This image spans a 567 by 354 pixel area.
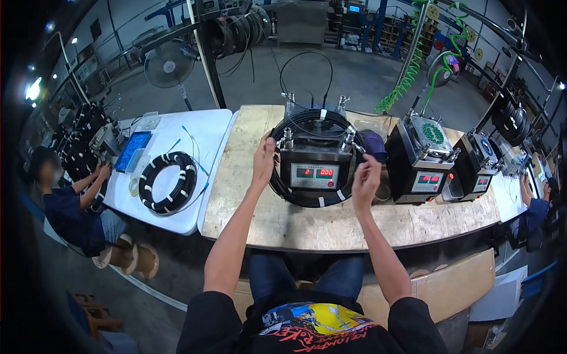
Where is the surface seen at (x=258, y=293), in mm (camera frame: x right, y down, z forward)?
(-135, 463, 524)

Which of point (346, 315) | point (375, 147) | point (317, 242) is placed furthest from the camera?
point (375, 147)

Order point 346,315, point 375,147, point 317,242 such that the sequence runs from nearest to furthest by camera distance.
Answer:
point 346,315 < point 317,242 < point 375,147

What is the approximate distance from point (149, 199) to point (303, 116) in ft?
2.706

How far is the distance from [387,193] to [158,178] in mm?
1101

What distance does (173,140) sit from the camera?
2.897 feet

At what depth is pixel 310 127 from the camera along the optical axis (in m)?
0.515

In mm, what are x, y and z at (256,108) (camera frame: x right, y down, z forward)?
(-220, -318, 969)

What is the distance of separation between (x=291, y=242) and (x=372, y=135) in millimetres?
544

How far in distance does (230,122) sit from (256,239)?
0.640 metres

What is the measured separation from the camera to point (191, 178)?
70.6cm

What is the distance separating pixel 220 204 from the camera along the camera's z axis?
66.4 cm

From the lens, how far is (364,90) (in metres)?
2.445

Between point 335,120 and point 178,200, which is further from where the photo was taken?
point 178,200

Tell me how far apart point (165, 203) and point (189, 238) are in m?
0.927

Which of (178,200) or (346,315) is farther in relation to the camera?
(178,200)

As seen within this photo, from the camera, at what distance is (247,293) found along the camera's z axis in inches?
22.07

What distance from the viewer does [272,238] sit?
598 millimetres

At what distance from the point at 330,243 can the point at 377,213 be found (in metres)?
0.225

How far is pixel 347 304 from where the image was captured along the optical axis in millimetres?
438

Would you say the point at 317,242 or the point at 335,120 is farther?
the point at 317,242

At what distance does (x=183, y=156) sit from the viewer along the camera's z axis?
2.456 ft

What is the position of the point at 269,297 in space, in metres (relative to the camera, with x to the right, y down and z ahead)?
(-0.089, 0.443, 0.484)
